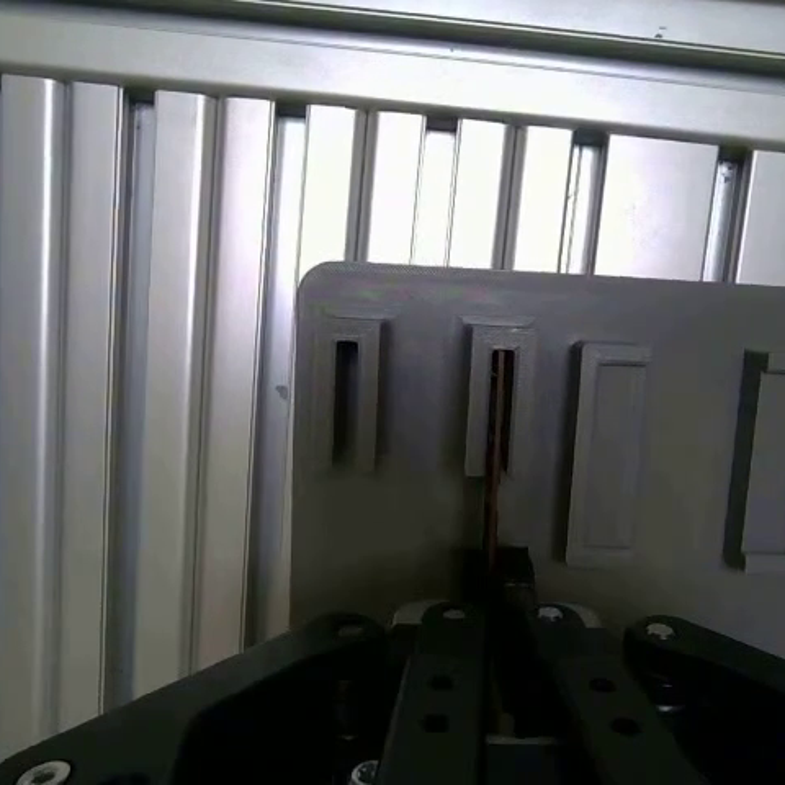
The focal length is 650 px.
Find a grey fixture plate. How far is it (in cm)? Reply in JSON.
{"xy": [700, 424], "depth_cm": 17.2}
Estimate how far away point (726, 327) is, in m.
0.169
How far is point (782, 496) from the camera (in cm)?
16.9
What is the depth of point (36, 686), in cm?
18.6
